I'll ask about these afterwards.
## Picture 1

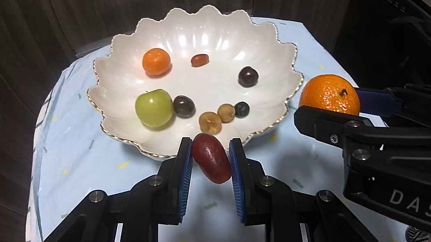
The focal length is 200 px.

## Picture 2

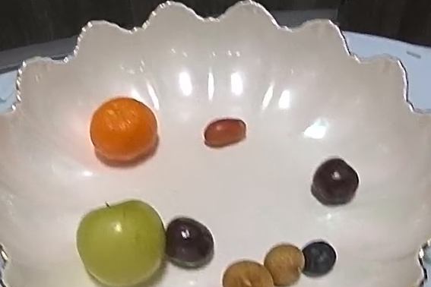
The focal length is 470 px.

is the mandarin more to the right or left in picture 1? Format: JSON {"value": "right"}
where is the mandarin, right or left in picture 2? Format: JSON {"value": "left"}
